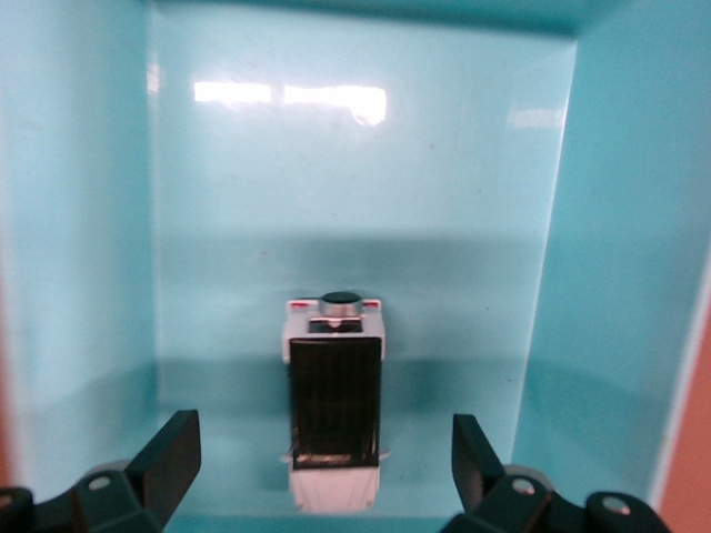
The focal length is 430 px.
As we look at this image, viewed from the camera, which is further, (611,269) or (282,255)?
(282,255)

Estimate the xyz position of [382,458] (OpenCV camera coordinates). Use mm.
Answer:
(15, 119, 268)

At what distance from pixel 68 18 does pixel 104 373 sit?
0.493ft

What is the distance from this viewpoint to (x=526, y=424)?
0.262 m

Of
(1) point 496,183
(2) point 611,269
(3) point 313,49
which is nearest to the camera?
(2) point 611,269

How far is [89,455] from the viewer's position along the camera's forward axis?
19.4 cm

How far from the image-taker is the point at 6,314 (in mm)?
145

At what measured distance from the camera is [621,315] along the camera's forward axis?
185 mm

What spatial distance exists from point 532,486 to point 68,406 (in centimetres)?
17.9

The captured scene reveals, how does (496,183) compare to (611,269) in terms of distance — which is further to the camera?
(496,183)

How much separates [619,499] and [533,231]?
0.173 metres

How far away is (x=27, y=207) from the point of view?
0.150 meters

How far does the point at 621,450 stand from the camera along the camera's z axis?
0.179m

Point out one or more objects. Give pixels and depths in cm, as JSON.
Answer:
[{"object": "jeep", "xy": [334, 412], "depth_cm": 20.6}]

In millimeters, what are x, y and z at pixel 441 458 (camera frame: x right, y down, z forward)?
(53, 122, 274)

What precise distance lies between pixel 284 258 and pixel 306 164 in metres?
0.052

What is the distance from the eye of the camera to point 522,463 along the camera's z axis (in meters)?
0.262

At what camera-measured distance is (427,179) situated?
237mm
